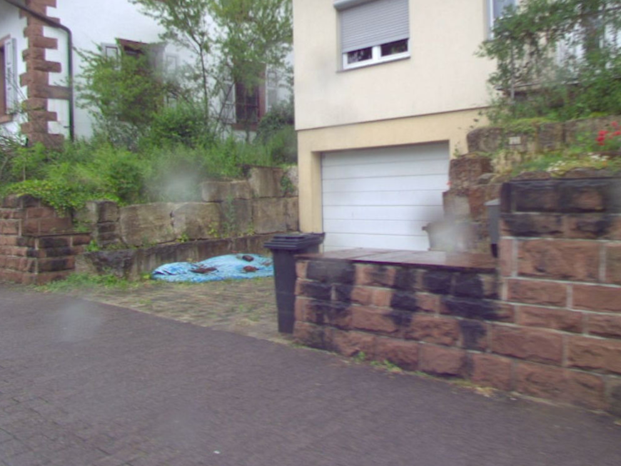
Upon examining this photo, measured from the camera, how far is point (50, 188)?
10.4 metres

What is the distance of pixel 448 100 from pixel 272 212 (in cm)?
416

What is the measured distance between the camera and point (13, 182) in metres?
11.5

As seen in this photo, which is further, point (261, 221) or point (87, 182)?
point (261, 221)

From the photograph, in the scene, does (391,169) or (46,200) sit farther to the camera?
(391,169)

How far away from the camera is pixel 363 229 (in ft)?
38.9

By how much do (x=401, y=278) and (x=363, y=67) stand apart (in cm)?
379

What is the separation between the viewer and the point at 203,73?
14.7 meters

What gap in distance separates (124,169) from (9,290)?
2559 millimetres

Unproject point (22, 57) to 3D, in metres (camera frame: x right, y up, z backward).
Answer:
(-6.80, 4.04, -14.78)

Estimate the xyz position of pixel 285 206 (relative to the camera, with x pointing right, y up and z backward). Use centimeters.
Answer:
(-50, 52, -1254)

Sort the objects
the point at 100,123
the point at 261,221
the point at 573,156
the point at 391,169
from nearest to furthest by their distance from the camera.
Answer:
the point at 573,156
the point at 391,169
the point at 261,221
the point at 100,123

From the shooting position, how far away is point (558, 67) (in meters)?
7.44

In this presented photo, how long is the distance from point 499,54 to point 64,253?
7.08m

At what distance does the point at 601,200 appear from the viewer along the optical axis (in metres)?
3.81

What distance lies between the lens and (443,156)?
10491 millimetres

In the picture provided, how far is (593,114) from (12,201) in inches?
347

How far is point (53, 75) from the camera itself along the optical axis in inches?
587

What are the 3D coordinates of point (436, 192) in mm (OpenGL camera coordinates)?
(2172, 666, -10641)

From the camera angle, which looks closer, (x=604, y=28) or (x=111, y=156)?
(x=604, y=28)

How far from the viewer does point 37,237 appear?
405 inches

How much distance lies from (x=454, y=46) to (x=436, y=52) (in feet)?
1.06

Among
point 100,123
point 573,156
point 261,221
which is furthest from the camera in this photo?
point 100,123
